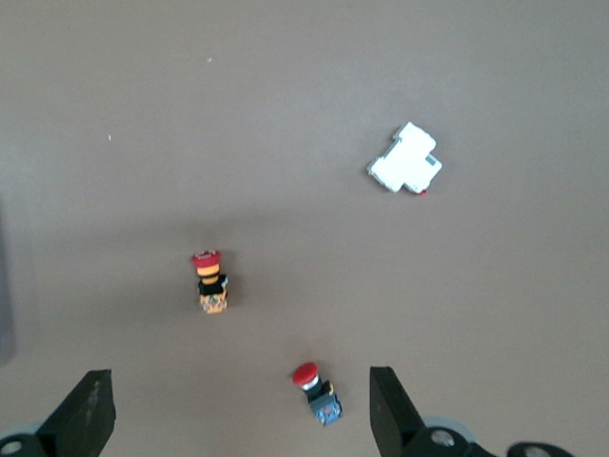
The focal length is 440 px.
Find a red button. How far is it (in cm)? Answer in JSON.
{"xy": [316, 392], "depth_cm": 58.3}
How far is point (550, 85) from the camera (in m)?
0.544
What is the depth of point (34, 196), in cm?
59.3
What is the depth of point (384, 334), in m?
0.593
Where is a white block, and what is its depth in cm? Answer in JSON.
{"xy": [406, 159], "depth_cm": 53.0}
